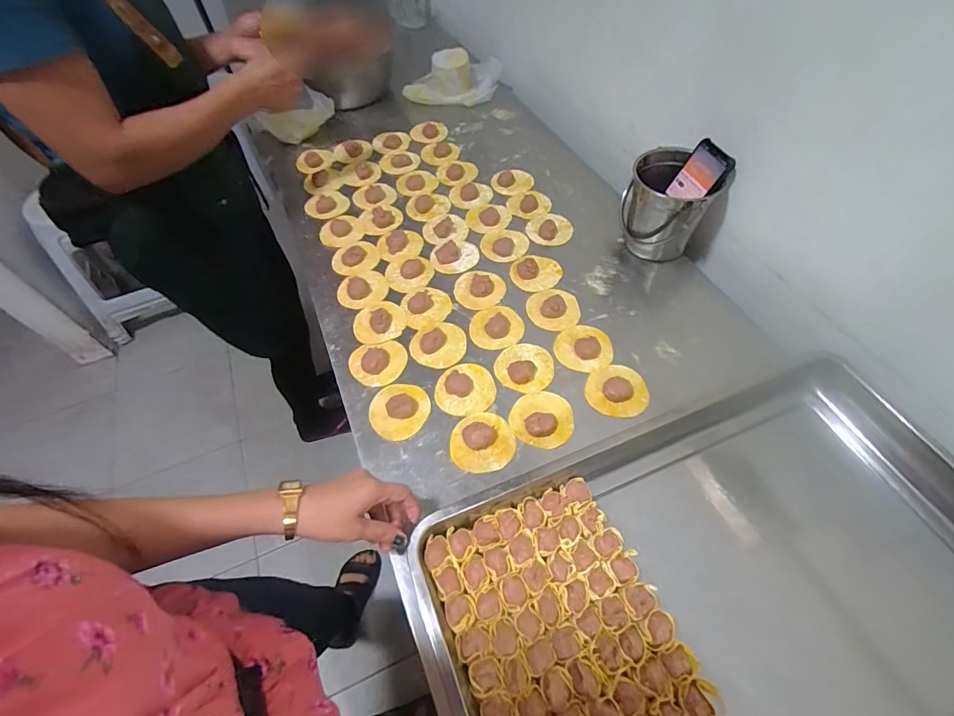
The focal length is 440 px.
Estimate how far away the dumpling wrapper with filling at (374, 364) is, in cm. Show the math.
Endpoints: (348, 362), (407, 362)
Physical size ≈ 8.7 cm
Size in the image = 407 - 348 = 59 px
Distance = focal length * physical size / size in the image = 440 * 8.7 / 59 = 64.9 cm
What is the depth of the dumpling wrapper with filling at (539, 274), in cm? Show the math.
Endpoints: (509, 273), (562, 273)
Physical size ≈ 8.9 cm
Size in the image = 562 - 509 = 53 px
Distance = focal length * physical size / size in the image = 440 * 8.9 / 53 = 73.9 cm
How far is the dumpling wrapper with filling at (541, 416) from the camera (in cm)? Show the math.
Endpoints: (508, 419), (574, 419)
Physical size ≈ 8.7 cm
Size in the image = 574 - 508 = 66 px
Distance = focal length * physical size / size in the image = 440 * 8.7 / 66 = 58.0 cm
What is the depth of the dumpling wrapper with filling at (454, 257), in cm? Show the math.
Endpoints: (429, 257), (480, 257)
Physical size ≈ 8.8 cm
Size in the image = 480 - 429 = 51 px
Distance = focal length * physical size / size in the image = 440 * 8.8 / 51 = 75.9 cm
